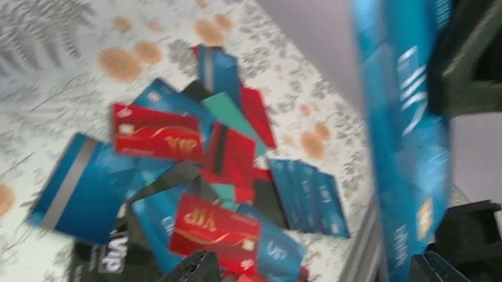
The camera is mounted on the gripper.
Input: With y measured upward from the image's bottom edge, which of the red card located at <159, 135> or the blue VIP card located at <91, 181> comes first when sorting by y descending?
[A] the blue VIP card
[B] the red card
Output: B
Input: Suppose the image is cut down the middle and the two halves trade places. Would the blue VIP card located at <91, 181> then sit in the left-hand half?
[A] yes
[B] no
Output: B
Input: If something struck the blue VIP card located at <91, 181> on its right as seen in the photo, would the blue VIP card located at <91, 181> move toward the edge or the middle of the frame?
[A] the edge
[B] the middle
Output: A
Input: Suppose the picture were reflected as in a mirror. Where would the gripper sit relative to the red card located at <159, 135>, left or right?
[A] right
[B] left
Output: B
Input: Measuring distance in pixels from the image's bottom edge, which of the red card located at <159, 135> or the blue VIP card located at <91, 181> is closer?
[A] the blue VIP card
[B] the red card
Output: A
